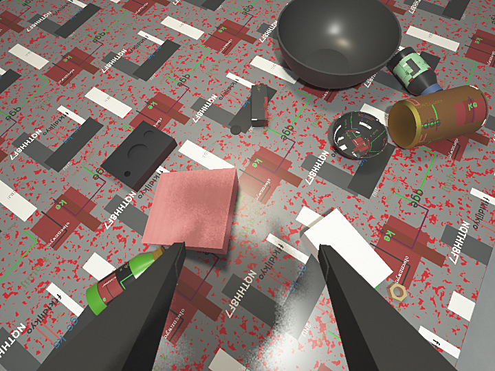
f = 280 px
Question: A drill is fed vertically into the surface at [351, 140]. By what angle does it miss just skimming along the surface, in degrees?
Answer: 90°

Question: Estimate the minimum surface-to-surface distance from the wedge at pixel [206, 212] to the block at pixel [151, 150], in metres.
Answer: 0.010 m

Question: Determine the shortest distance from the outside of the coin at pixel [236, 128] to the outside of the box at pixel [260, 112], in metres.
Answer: 0.019 m

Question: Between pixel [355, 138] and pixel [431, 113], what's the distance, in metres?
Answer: 0.106 m

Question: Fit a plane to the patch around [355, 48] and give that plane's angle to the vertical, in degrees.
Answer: 50°

